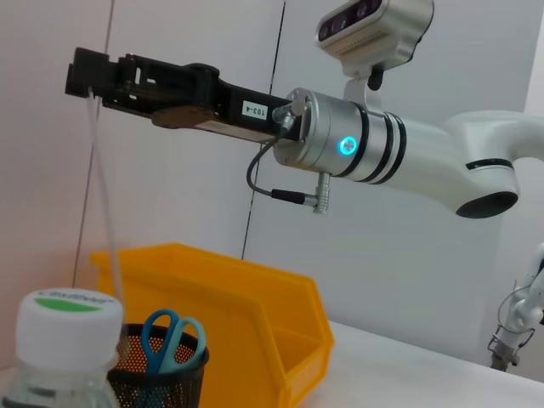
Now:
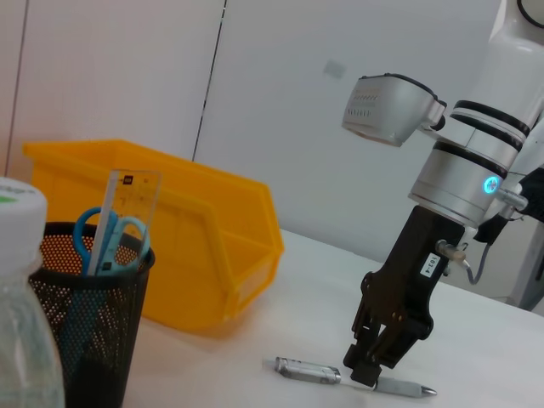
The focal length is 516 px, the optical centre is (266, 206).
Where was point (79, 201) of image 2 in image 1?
[140, 303]
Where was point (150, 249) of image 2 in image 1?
[205, 347]
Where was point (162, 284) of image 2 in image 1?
[217, 381]
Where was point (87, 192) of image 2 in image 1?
[147, 295]
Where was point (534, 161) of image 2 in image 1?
out of view
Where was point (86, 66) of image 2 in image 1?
[145, 180]
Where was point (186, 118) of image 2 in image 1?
[235, 218]
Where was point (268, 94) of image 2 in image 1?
[311, 191]
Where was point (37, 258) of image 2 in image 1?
[114, 357]
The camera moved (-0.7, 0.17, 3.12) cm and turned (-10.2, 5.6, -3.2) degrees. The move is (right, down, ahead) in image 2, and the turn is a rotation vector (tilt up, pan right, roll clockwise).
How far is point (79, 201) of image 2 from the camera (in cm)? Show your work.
Same point in image 1: (140, 303)
Lens distortion: small
With the camera's turn undone = (140, 303) rotated by (10.2, -5.6, 3.2) degrees = (85, 203)
Shift in x = 85 - 79 = 6 px, too small to triangulate
Depth by eye ≈ 44.2 cm
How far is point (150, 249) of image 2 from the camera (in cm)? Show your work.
Same point in image 1: (205, 347)
Lens distortion: small
With the camera's turn undone = (205, 347) rotated by (10.2, -5.6, 3.2) degrees = (151, 248)
Shift in x = 151 - 150 = 1 px, too small to triangulate
Depth by eye ≈ 32.2 cm
